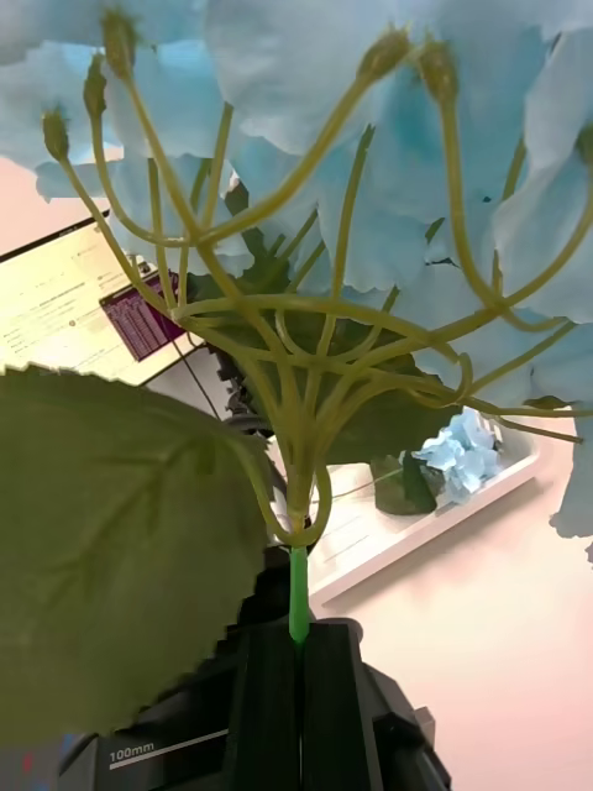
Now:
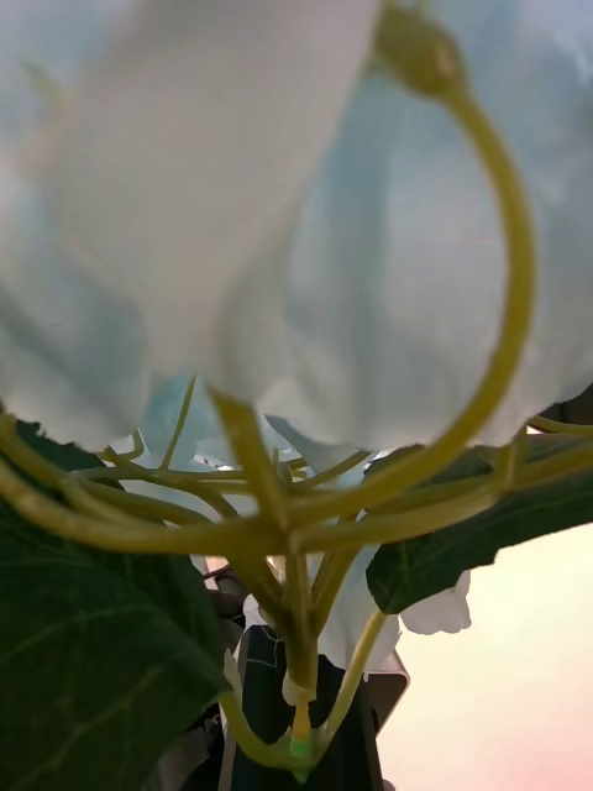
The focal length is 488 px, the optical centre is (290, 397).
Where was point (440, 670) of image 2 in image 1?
[511, 641]
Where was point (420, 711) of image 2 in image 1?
[497, 688]
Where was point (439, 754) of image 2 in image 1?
[525, 735]
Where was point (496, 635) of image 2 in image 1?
[567, 597]
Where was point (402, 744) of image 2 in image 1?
[483, 727]
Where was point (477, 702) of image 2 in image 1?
[558, 673]
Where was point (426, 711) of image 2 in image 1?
[504, 688]
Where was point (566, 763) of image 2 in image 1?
out of view
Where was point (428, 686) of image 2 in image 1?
[501, 660]
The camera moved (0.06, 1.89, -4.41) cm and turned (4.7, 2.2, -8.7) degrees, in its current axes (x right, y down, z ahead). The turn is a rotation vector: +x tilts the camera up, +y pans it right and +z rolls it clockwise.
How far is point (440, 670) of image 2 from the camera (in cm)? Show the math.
Same point in image 1: (511, 641)
Lens distortion: small
With the camera's turn undone = (511, 641) rotated by (-4.7, -2.2, 8.7) degrees = (455, 720)
Disparity in y = 720 - 670 = 50 px
Pixels from centre = 720 - 397 = 323 px
Depth = (focal length × move down - pixels from centre × move ahead) / disparity = (488 × 1.89 - 323 × (-4.41)) / 50 = (922.32 - (-1424.43)) / 50 = 2346.75 / 50 = 46.9 cm
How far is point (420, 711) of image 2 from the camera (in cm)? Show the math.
Same point in image 1: (497, 688)
Lens distortion: small
With the camera's turn undone = (497, 688) rotated by (-4.7, -2.2, 8.7) degrees = (435, 769)
Disparity in y = 769 - 711 = 58 px
Pixels from centre = 769 - 397 = 372 px
Depth = (focal length × move down - pixels from centre × move ahead) / disparity = (488 × 1.89 - 372 × (-4.41)) / 58 = (922.32 - (-1640.52)) / 58 = 2562.84 / 58 = 44.2 cm
